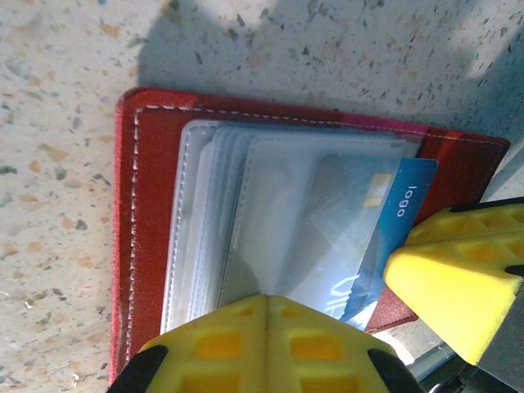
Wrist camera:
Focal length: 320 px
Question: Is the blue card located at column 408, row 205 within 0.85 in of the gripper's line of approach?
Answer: no

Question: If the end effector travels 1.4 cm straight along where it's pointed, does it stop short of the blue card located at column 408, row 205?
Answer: yes

